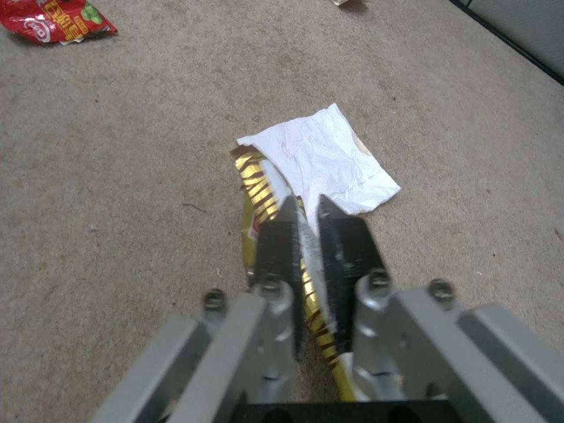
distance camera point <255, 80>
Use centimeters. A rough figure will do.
31

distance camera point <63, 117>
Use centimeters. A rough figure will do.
22

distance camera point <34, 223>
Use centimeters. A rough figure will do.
17

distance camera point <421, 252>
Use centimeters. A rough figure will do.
26

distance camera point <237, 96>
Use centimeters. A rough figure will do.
29

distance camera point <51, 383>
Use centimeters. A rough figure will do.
14

